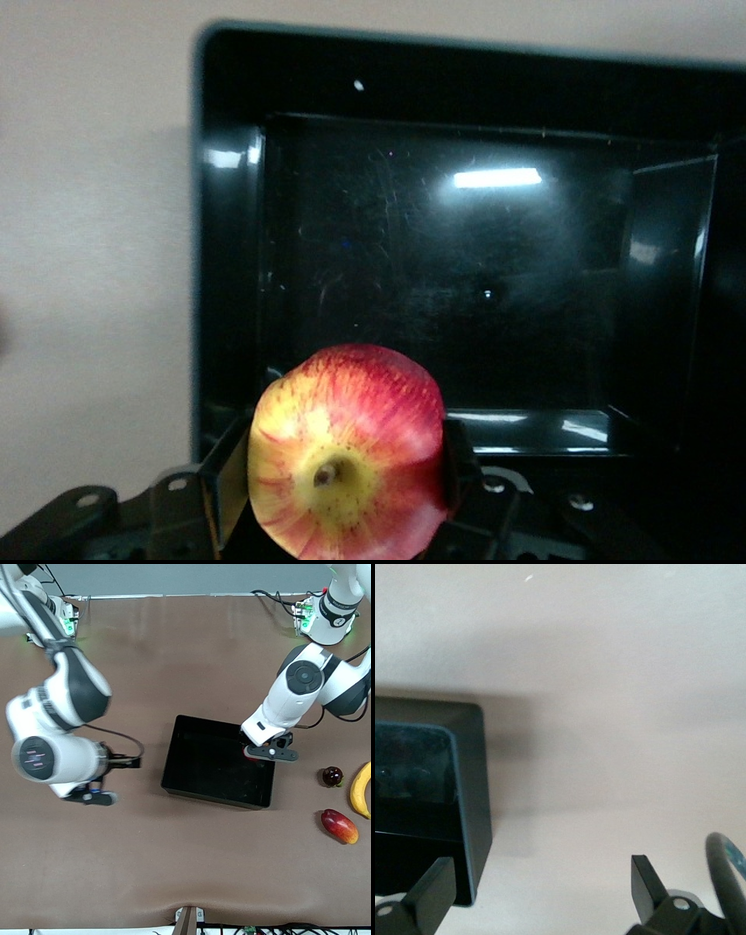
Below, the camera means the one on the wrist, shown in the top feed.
Q: Calculate the distance from the spot at (281, 196) to the apple at pixel (348, 449). Answer in inches. Leave out the unit.
A: 7.5
Q: Taking depth into account, what's the distance between the spot at (23, 363) and the spot at (531, 99)? Answer in inches. Leave out the unit.
A: 13.6
Q: Estimate the true distance between the spot at (378, 186) and the spot at (258, 137). Answer in inches. Leave out the unit.
A: 3.1
Q: What is the distance between the spot at (670, 365) and the spot at (35, 445), measured point to point? Answer in inches. Leave out the unit.
A: 17.0
Q: Find the depth of the apple at pixel (348, 449). Answer in inches. Leave out the unit.
A: 5.3
